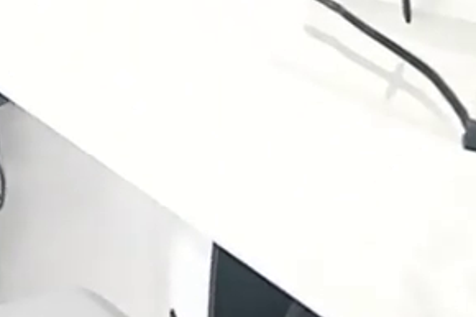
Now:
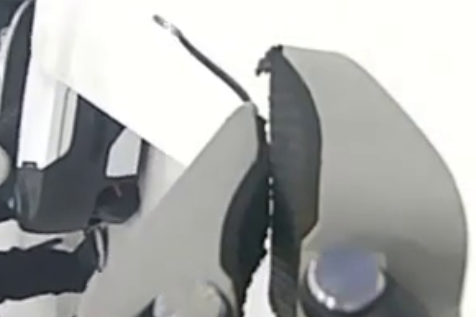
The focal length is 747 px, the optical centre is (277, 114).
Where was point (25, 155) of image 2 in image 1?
out of view
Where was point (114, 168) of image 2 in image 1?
out of view
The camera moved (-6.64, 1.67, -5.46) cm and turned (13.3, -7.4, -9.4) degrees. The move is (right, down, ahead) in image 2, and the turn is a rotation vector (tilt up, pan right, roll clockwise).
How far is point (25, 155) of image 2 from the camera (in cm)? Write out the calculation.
In image 1: out of view, so can't triangulate
Estimated depth ≈ 212.4 cm
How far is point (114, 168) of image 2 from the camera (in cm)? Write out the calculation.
In image 1: out of view, so can't triangulate
Estimated depth ≈ 229.2 cm
